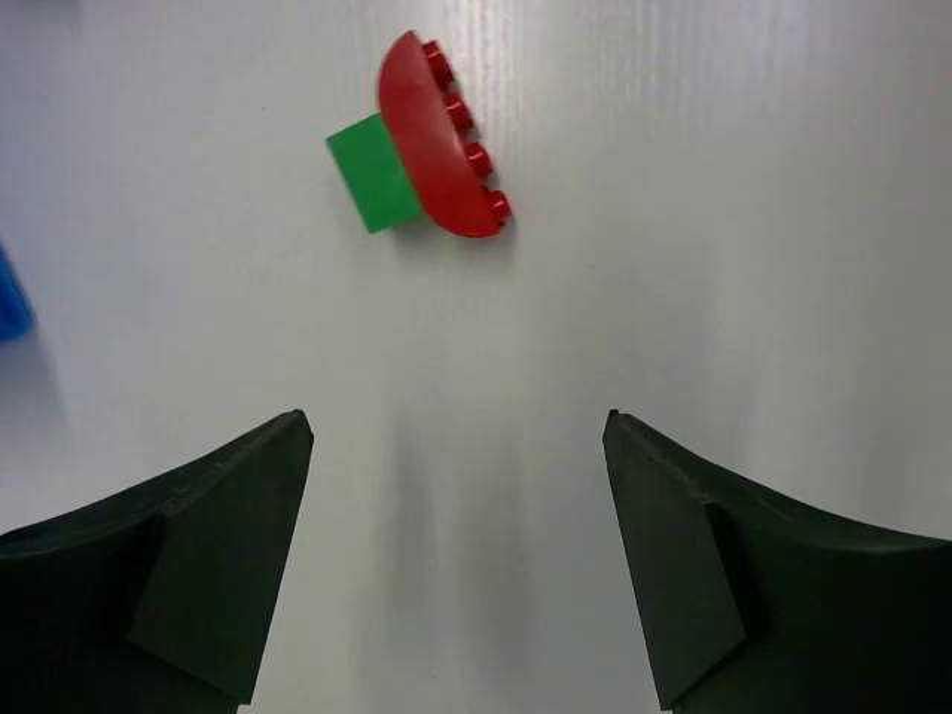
does the green lego near (365, 152) fall within 200 millimetres of gripper tips
yes
Lateral shift needed to align the end effector with the red arched lego near (424, 119) in millimeters?
10 left
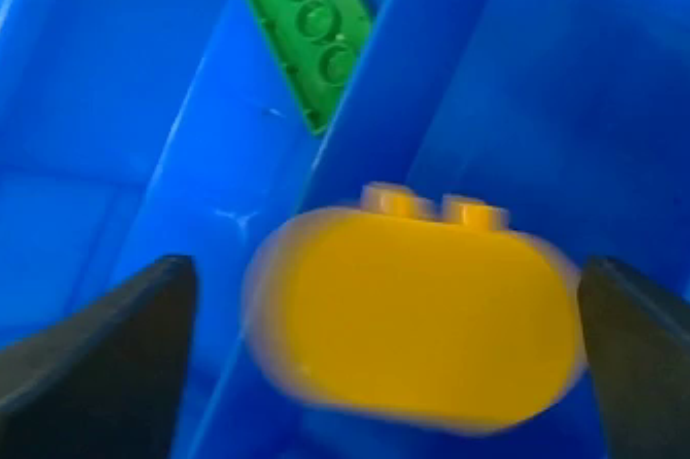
does the green lego near (314, 19) fall within 57 millimetres of gripper tips
no
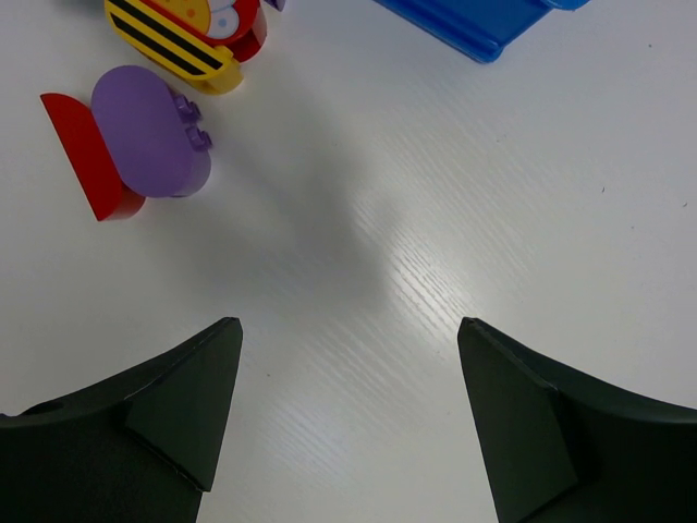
does the purple lego near (158, 147) fall within 94 millimetres of gripper tips
no
